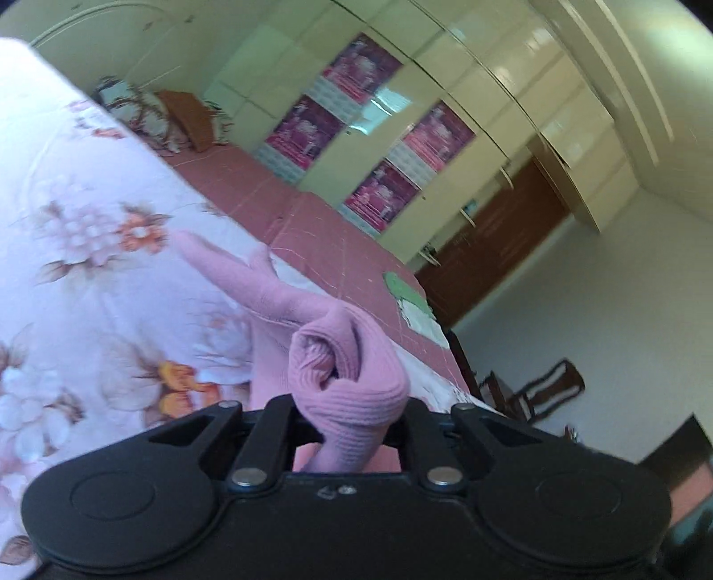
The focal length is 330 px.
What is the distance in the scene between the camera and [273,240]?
109.0cm

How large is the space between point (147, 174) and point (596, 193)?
10.611 feet

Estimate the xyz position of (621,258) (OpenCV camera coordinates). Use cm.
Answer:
(235.1, -39.8, 215.8)

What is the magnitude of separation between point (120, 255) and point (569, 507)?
312 mm

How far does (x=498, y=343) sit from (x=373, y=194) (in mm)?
1850

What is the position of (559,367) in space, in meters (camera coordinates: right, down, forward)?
(1.686, 0.506, 2.264)

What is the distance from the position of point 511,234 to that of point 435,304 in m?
1.061

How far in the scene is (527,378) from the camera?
2.492 metres

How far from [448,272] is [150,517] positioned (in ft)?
10.761

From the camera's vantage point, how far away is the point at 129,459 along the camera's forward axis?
5.6 cm

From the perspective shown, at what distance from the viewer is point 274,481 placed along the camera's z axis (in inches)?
2.33

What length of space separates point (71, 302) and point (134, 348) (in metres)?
0.060

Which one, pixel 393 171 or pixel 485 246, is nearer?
pixel 393 171

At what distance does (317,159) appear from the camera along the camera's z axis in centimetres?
214.2

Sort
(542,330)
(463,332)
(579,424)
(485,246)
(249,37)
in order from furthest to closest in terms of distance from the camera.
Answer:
(463,332)
(485,246)
(542,330)
(579,424)
(249,37)

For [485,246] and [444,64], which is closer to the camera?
[444,64]

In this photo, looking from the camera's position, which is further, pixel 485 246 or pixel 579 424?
pixel 485 246

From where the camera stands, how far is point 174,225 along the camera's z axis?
1.026ft

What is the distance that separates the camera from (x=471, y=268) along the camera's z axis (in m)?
3.136

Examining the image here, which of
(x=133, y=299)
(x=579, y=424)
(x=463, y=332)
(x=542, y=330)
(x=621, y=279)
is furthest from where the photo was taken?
(x=463, y=332)

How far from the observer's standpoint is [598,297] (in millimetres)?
2226

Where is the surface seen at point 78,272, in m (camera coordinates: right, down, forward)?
(-0.204, -0.024, 0.189)

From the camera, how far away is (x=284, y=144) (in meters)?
2.064
